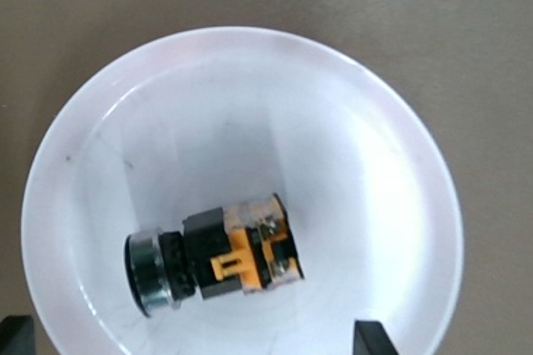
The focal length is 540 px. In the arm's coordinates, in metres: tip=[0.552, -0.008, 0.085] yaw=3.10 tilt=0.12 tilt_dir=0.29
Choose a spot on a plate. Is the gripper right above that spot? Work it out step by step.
Plate: at (204, 79)
Where the gripper would land: (220, 269)
Offset right in the picture ≈ -0.010 m
Offset up in the picture ≈ 0.072 m
Picture right, in the arm's axes = (cos(yaw), sin(yaw)) = (cos(3.10), sin(3.10)) = (-0.999, 0.042)
Picture up, in the arm's axes = (-sin(yaw), cos(yaw)) = (-0.042, -0.999)
Move = offset right · picture right + offset up · picture up = -0.010 · (-0.999, 0.042) + 0.072 · (-0.042, -0.999) = (0.007, -0.072) m
New position = tip + move = (0.552, -0.008) + (0.007, -0.072) = (0.559, -0.080) m
Length of the move = √(0.007² + (-0.072)²) = 0.072 m
Lined up (within 0.02 m)? 0.072 ≥ 0.02, so no
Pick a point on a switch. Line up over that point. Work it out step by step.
Switch: at (218, 258)
Where the gripper would land: (220, 269)
Offset right in the picture ≈ -0.001 m
Offset up in the picture ≈ 0.004 m
Picture right, in the arm's axes = (cos(yaw), sin(yaw)) = (cos(3.10), sin(3.10)) = (-0.999, 0.042)
Picture up, in the arm's axes = (-sin(yaw), cos(yaw)) = (-0.042, -0.999)
Move = offset right · picture right + offset up · picture up = -0.001 · (-0.999, 0.042) + 0.004 · (-0.042, -0.999) = (0.001, -0.004) m
New position = tip + move = (0.552, -0.008) + (0.001, -0.004) = (0.553, -0.012) m
Length of the move = √(0.001² + (-0.004)²) = 0.004 m
Already lined up (within 0.02 m)? 0.004 < 0.02, so yes
